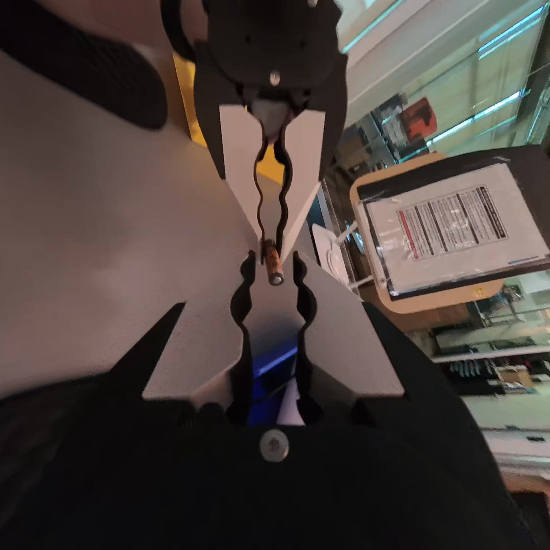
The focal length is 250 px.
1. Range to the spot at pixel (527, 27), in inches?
118.3 in.
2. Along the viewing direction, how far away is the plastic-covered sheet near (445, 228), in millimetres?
522 mm or so.
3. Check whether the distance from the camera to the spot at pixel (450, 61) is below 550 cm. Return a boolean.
True
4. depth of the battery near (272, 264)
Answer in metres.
Around 0.163 m.
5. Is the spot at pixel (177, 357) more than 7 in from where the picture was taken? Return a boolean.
False
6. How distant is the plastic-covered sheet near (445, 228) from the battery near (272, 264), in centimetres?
About 52.3 cm apart.
